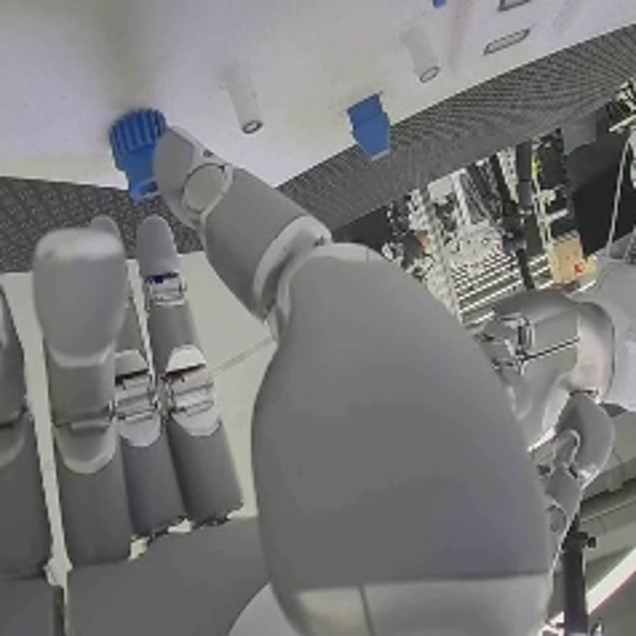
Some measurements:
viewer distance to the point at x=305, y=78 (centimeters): 13.7
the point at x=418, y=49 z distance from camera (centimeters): 13.7
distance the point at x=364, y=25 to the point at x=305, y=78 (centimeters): 3.1
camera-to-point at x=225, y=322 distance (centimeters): 113.2
